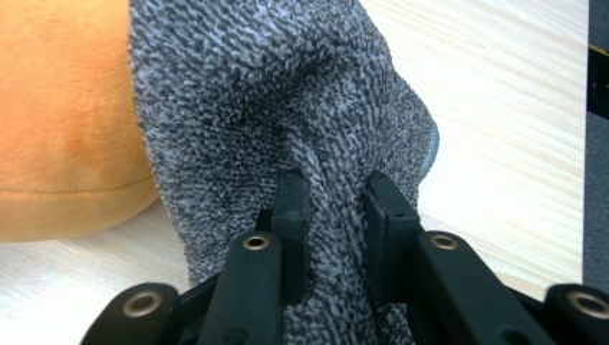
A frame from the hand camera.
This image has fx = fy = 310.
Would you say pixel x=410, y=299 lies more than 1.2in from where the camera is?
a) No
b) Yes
b)
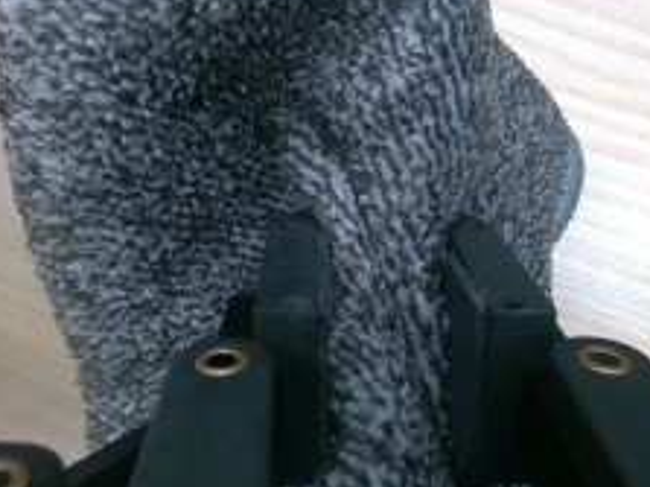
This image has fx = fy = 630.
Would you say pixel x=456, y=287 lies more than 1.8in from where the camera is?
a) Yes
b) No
a)
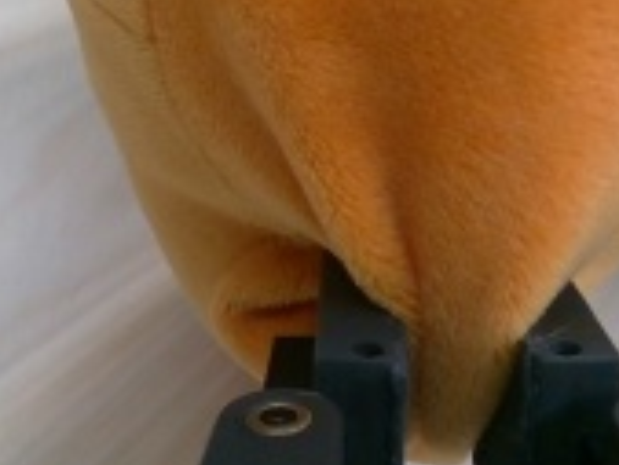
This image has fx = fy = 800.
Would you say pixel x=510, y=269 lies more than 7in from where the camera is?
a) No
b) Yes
a)
